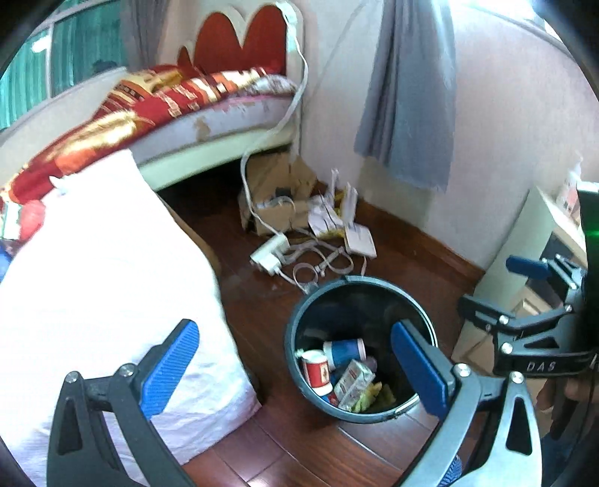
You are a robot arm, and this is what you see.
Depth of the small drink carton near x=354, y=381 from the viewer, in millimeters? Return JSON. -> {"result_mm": 389}
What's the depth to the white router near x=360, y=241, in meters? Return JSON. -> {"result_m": 0.773}
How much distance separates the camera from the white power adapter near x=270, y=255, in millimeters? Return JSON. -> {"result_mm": 702}
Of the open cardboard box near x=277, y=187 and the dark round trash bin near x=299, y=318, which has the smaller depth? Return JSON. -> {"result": "dark round trash bin"}
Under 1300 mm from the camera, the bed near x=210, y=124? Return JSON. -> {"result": true}
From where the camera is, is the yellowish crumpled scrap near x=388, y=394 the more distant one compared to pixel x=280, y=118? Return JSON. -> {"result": false}
